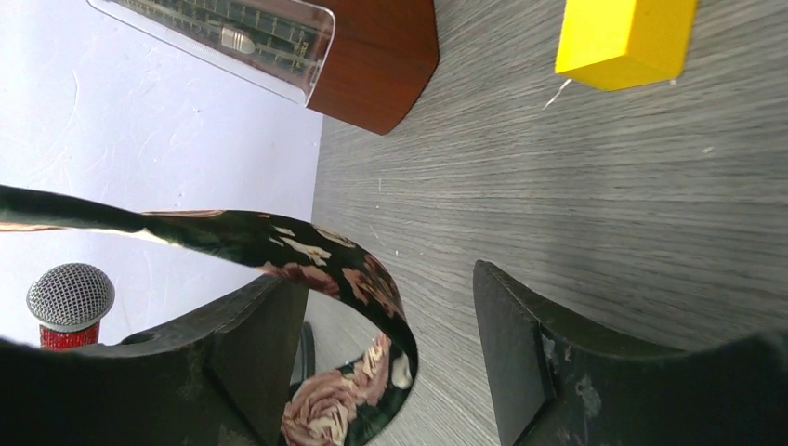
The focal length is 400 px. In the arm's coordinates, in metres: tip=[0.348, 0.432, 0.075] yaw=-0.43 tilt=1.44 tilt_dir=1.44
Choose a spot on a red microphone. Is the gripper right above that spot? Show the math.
Red microphone: pixel (72, 293)
Going straight down, the gripper lands at: (510, 283)
Error right in the picture ≈ -0.227 m
Error up in the picture ≈ 0.018 m (measured parallel to the ground, though from here the point appears below the landing spot)
Picture right, in the arm's axes = (cos(yaw), sin(yaw)) = (cos(-0.43), sin(-0.43)) = (0.909, -0.417)
Picture up, in the arm's axes = (-sin(yaw), cos(yaw)) = (0.417, 0.909)
Move = error right × picture right + error up × picture up = -0.227 × (0.909, -0.417) + 0.018 × (0.417, 0.909) = (-0.199, 0.111) m
Goal = tip + move = (0.348, 0.432) + (-0.199, 0.111) = (0.149, 0.543) m
Length of the move = √((-0.199)² + 0.111²) = 0.228 m
Lined up (within 0.02 m)? 0.228 ≥ 0.02, so no
